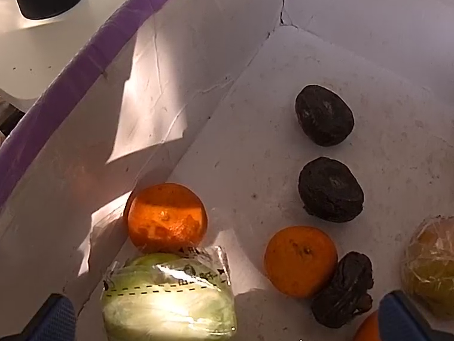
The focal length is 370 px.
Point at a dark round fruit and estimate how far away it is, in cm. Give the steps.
Position in the image: (324, 117)
Endpoints: (299, 92), (345, 138)
Size in pixels = √((345 − 299)² + (138 − 92)²) = 65 px
Real size ≈ 4.1 cm
Depth = focal length × real size ÷ size in pixels = 370 × 4.1 ÷ 65 = 23.3 cm
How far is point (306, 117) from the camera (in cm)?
22.0
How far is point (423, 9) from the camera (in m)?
0.22
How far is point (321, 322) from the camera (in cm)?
17.6
